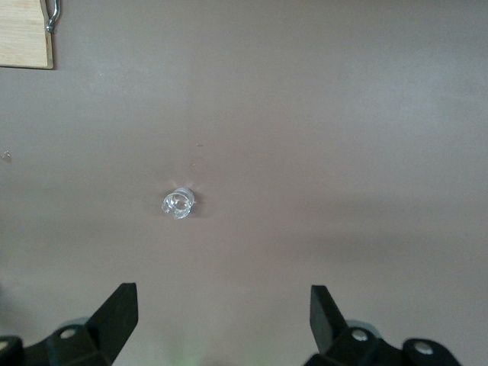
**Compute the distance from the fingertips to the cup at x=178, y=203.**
Approximately 17.4 inches

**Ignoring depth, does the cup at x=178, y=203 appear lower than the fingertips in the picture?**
No

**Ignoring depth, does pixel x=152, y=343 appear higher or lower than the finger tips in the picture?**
Lower

